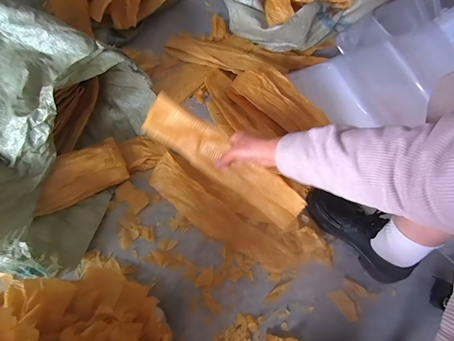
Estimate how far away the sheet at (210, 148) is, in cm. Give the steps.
Endpoints: (151, 106), (300, 213)
Real size ≈ 35.3 cm
Size in pixels = √((300 - 151)² + (213 - 106)²) = 183 px
Focal length ≈ 270 px
Depth = focal length · real size / size in pixels = 270 · 35.3 / 183 = 52.1 cm
